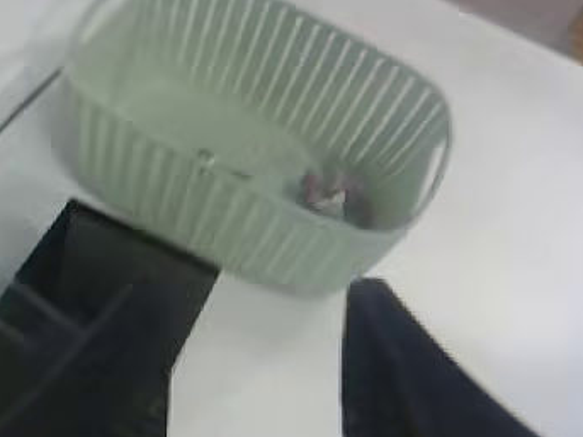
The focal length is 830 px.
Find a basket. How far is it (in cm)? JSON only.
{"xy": [209, 92], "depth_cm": 57.5}
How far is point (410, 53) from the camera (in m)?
0.680
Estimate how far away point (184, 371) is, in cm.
43.5
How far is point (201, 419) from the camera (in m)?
0.420
